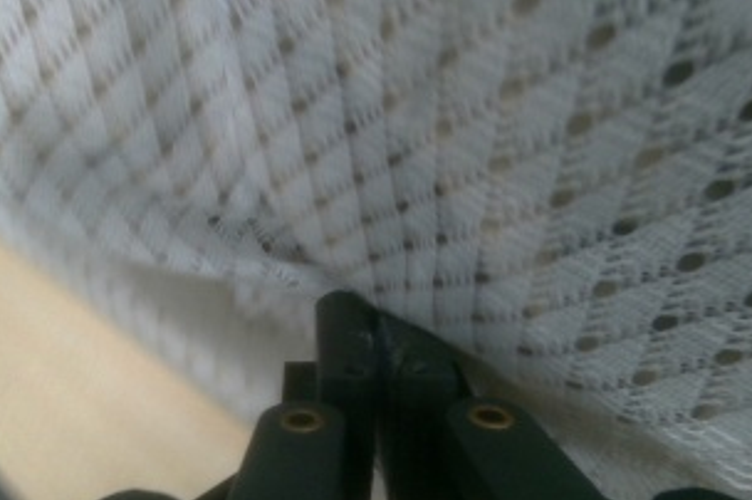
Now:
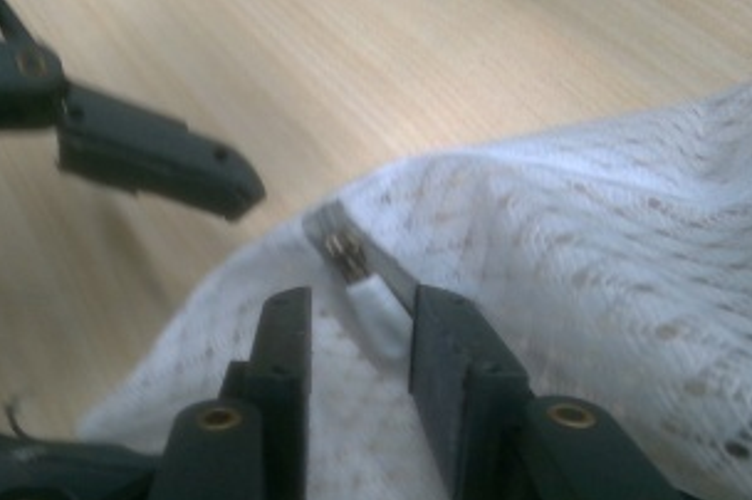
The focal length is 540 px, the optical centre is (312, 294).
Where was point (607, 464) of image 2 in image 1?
on the gripper
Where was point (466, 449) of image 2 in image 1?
on the gripper
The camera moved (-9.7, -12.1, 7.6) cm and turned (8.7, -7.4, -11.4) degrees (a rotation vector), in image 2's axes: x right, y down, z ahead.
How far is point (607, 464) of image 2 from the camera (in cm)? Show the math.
In image 1: it moves with the camera, so can't triangulate
Estimated depth ≈ 5.9 cm
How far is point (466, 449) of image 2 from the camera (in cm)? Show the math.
In image 1: it moves with the camera, so can't triangulate
Estimated depth ≈ 7.2 cm
